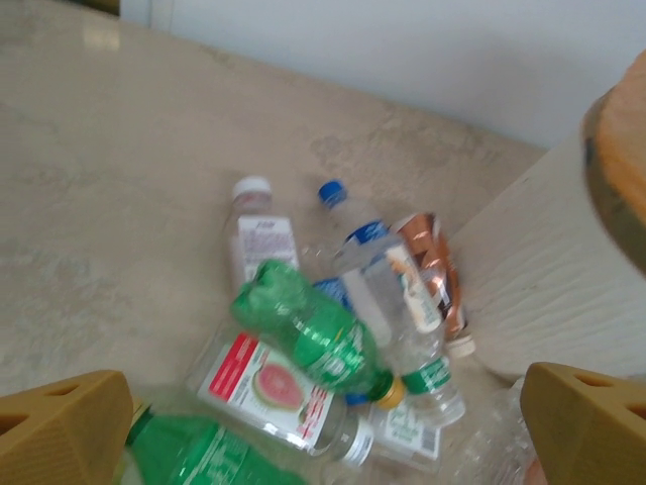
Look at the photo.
Prompt: If the camera focused exactly on the crushed brown-labelled bottle located at (429,268), would the green bottle located at (313,338) be blurred because it lies behind the focus or in front of the focus?
Response: in front of the focus

Prompt: After releasing the crushed brown-labelled bottle located at (429,268), which way in the camera image should the wrist move to get to the white-capped bottle located at (257,227), right or left?
Response: left

Prompt: Suppose a person claims the crushed brown-labelled bottle located at (429,268) is farther from the lens than the green bottle located at (313,338). Is that person wrong or right?
Response: right

Prompt: Is this statement true or false: the crushed brown-labelled bottle located at (429,268) is not to the left of the green bottle located at (313,338)?
Response: true

